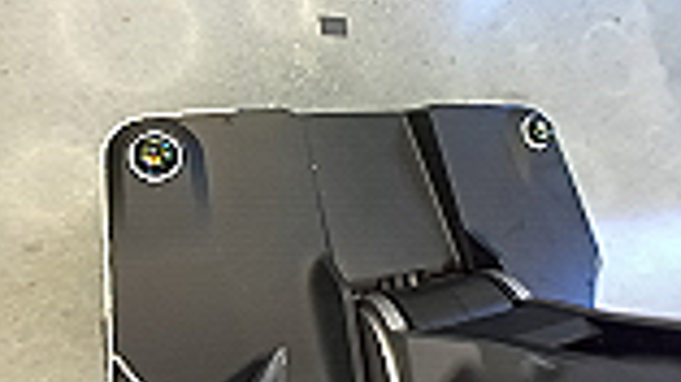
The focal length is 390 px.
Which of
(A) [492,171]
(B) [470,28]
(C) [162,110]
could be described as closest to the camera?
(A) [492,171]

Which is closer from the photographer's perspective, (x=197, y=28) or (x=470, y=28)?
(x=197, y=28)

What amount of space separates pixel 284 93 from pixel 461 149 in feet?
1.322

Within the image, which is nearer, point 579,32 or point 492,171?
point 492,171

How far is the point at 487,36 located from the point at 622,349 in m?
0.915

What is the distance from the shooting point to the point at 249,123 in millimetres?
473

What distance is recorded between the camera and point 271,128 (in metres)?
0.480

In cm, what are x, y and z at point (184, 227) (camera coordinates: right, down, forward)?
(-16.6, 3.9, 41.8)

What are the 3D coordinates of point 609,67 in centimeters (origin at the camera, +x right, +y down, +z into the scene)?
(79.9, -36.8, 117.2)

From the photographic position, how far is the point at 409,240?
0.526 meters

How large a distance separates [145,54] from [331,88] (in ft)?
1.211

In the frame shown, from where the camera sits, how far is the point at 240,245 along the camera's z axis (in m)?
0.428

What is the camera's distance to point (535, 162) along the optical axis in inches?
23.90

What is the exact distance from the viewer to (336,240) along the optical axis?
49.2 centimetres

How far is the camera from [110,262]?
0.389 metres

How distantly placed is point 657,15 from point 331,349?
1.558 meters

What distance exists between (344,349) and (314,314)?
0.048m

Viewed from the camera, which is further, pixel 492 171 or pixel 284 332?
pixel 492 171

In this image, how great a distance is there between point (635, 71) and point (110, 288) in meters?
1.473

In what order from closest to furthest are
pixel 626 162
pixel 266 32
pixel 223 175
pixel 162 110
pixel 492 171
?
pixel 223 175
pixel 492 171
pixel 162 110
pixel 266 32
pixel 626 162

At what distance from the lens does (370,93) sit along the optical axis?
88.1 centimetres

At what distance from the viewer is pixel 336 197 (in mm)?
516

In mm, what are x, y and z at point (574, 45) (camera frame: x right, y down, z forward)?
(670, -416, 1128)
